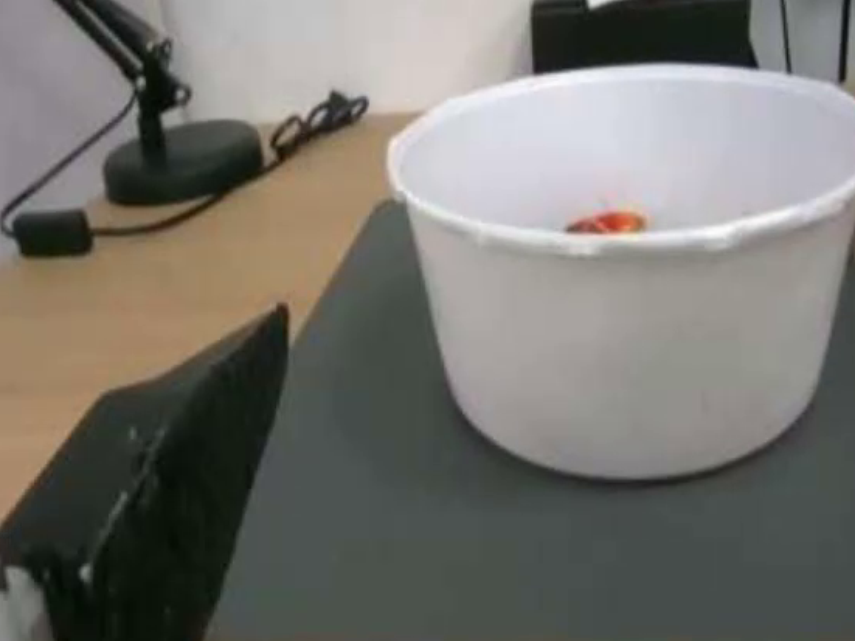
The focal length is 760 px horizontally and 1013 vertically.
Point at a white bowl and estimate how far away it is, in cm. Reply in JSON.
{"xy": [660, 349], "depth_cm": 27.8}
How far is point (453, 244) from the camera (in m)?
0.292
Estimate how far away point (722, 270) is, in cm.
26.4
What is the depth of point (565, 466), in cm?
31.7
